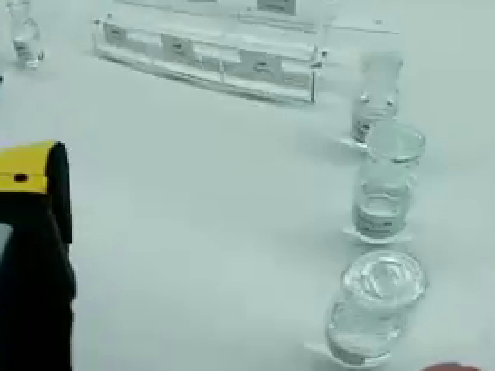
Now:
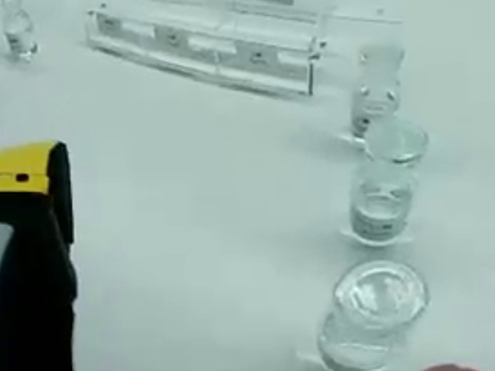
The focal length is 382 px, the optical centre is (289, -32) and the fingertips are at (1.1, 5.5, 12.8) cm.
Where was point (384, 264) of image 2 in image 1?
[388, 253]
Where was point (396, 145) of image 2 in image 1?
[394, 147]
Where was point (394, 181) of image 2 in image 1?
[394, 181]
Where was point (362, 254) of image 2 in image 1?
[363, 251]
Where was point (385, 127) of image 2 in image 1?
[384, 131]
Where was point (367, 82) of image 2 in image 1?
[367, 90]
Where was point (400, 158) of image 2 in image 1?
[398, 158]
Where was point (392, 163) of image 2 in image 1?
[392, 163]
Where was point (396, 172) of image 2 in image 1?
[395, 172]
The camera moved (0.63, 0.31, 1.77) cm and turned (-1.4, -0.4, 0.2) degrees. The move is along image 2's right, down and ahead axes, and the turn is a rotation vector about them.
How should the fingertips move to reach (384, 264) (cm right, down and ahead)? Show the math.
Same point in image 1: (388, 253)
Lens distortion: too large to triangulate
Depth by eye ≈ 11.8 cm
Right of the camera ≈ 3.9 cm
Down from the camera ≈ 12.1 cm
From the fingertips = (right, down, depth) − fingertips = (3.9, 12.1, 11.8) − (1.1, 5.5, 12.8) = (2.8, 6.6, -1.0) cm
Between the fingers? no
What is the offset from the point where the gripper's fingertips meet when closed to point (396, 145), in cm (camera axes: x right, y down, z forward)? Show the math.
Same point in image 1: (394, 147)
Lens distortion: too large to triangulate
Depth by eye ≈ 19.3 cm
Right of the camera ≈ 6.0 cm
Down from the camera ≈ 10.0 cm
From the fingertips = (right, down, depth) − fingertips = (6.0, 10.0, 19.3) − (1.1, 5.5, 12.8) = (4.9, 4.5, 6.5) cm
Between the fingers? no
